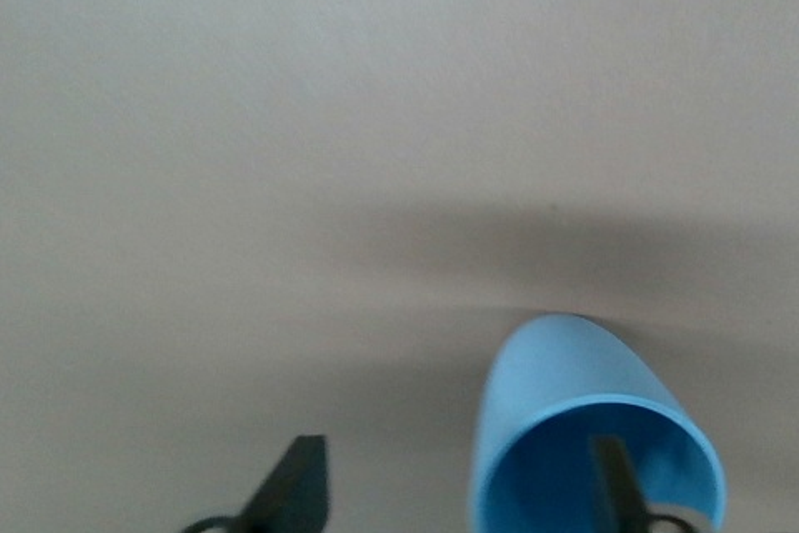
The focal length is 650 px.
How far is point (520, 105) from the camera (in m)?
0.252
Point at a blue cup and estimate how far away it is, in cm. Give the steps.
Pixel: (565, 383)
Opposite edges: (470, 512), (671, 397)
Size in the image = sqrt((671 - 470)**2 + (512 - 397)**2) = 232 px
Real size ~ 6.4 cm
Distance = focal length * real size / size in the image = 650 * 6.4 / 232 = 17.9 cm
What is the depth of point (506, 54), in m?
0.247
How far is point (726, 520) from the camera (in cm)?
30.5
